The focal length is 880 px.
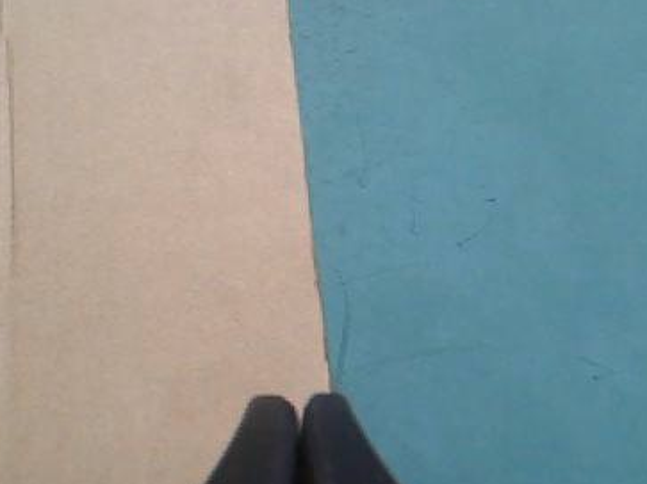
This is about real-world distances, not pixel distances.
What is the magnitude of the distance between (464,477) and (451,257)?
0.069 m

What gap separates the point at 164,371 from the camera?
0.890 feet

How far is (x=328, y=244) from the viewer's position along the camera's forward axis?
28.8cm

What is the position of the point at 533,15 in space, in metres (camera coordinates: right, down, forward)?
(0.075, -0.081, 0.319)

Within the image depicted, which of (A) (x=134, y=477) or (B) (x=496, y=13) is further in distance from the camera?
(B) (x=496, y=13)

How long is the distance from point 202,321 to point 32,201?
0.229 ft

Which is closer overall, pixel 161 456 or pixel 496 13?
pixel 161 456

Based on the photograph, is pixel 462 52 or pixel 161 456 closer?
pixel 161 456

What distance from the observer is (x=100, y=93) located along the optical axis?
30.1 centimetres

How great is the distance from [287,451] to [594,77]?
0.247m

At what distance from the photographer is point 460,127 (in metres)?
0.304

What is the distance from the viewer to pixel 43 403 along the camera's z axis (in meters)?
0.266

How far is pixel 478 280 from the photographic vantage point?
0.287m

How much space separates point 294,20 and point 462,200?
0.089m

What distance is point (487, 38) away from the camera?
1.033ft

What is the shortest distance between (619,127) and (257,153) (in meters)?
0.124

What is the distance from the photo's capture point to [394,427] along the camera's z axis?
27.0 centimetres

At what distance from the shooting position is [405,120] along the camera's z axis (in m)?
0.304

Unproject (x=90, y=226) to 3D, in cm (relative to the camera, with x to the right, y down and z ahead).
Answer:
(-7.6, -0.5, 28.5)

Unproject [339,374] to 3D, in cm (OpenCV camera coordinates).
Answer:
(0.5, 4.1, 27.5)

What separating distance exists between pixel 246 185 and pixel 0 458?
4.47 inches
